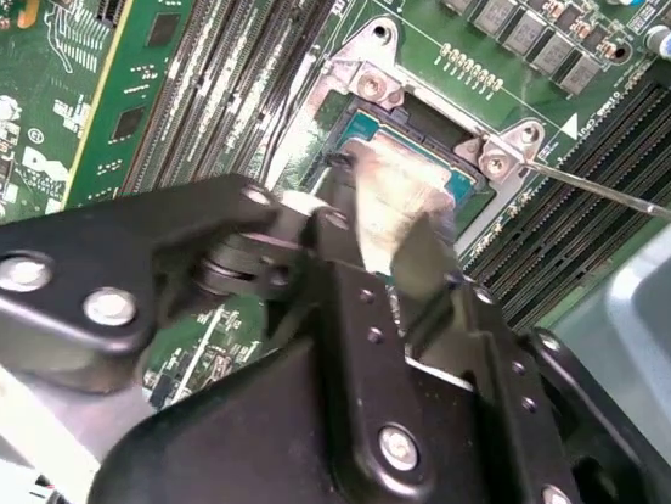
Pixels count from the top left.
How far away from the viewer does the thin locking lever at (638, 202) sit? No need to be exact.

11 centimeters

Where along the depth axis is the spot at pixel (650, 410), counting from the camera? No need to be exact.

14 centimeters

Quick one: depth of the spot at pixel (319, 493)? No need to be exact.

6 centimeters

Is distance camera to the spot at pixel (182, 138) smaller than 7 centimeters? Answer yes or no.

No

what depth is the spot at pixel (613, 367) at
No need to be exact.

16 centimeters

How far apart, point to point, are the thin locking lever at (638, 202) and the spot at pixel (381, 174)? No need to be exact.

7 centimeters

